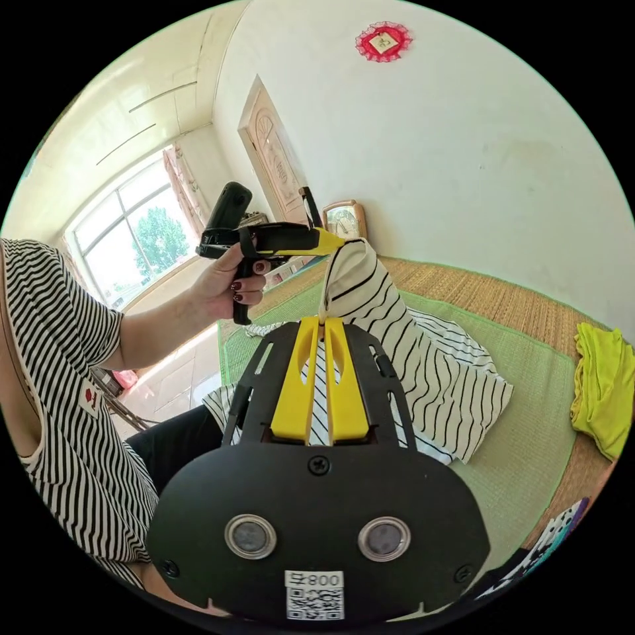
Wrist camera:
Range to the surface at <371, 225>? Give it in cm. Close to 88.5 centimeters.
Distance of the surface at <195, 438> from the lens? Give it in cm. About 35.0 centimeters from the camera.
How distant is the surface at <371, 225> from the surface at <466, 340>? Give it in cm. About 76.6 centimeters, straight-line.
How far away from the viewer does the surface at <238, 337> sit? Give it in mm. It's about 779 millimeters away.
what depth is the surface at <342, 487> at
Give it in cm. 3.9 centimeters.
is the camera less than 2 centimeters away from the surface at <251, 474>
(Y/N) N
